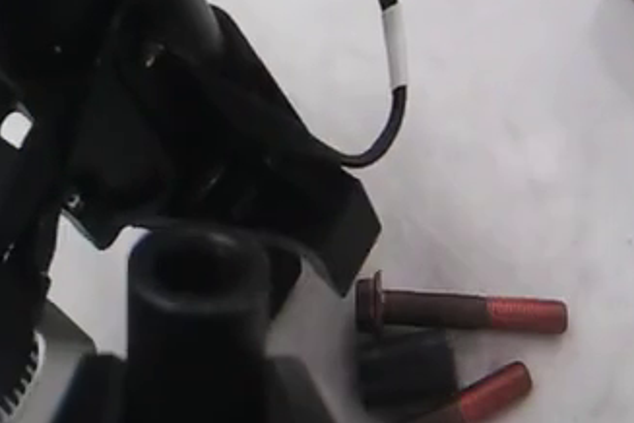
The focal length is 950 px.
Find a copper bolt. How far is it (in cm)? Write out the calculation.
Pixel: (380, 305)
Opposite edges: (357, 302), (563, 302)
Size in the image = 563 - 357 = 206 px
Physical size ≈ 6.6 cm
Depth = focal length × physical size / size in the image = 950 × 6.6 / 206 = 30.4 cm
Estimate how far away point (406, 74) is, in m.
0.367
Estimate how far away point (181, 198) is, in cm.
25.1
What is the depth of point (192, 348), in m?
0.100
